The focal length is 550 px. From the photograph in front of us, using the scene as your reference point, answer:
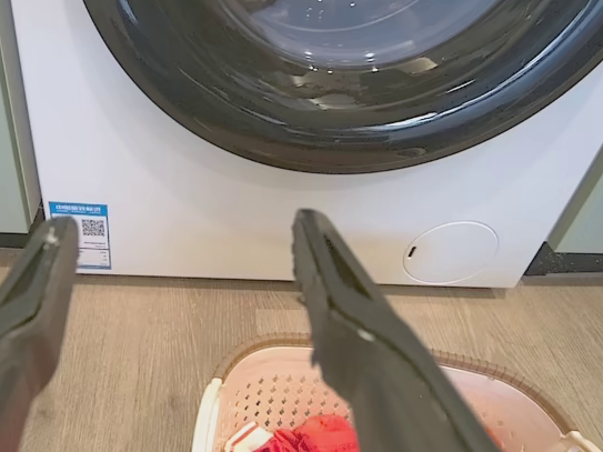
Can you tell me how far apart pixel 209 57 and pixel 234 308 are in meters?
0.349

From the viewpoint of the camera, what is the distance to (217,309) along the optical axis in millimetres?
704

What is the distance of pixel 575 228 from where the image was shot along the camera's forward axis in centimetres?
73.8

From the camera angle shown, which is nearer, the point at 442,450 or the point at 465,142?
the point at 442,450

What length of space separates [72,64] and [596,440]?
0.678m

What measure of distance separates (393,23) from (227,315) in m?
0.399

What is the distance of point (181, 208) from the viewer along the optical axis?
23.96 inches

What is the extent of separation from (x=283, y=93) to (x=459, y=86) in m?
0.158

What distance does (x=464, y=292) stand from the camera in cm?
80.9

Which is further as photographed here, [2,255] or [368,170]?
[2,255]

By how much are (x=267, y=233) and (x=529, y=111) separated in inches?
11.81

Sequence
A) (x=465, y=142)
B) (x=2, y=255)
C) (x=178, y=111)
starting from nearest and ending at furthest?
(x=178, y=111) → (x=465, y=142) → (x=2, y=255)

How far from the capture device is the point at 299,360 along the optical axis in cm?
51.0

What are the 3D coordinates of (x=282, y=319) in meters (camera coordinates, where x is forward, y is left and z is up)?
(0.710, 0.026, -0.116)

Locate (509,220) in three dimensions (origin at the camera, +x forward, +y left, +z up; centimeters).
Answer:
(69.0, -23.8, 0.9)

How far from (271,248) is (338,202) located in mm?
103

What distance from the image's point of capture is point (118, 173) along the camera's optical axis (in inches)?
22.20

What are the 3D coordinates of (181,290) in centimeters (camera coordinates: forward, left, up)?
(71.4, 15.7, -8.5)

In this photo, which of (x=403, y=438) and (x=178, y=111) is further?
(x=178, y=111)

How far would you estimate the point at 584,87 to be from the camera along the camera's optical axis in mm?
571

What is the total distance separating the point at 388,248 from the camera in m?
0.697

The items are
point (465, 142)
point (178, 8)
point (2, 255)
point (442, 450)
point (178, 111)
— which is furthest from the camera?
point (2, 255)

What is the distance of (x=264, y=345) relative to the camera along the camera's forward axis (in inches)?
19.62
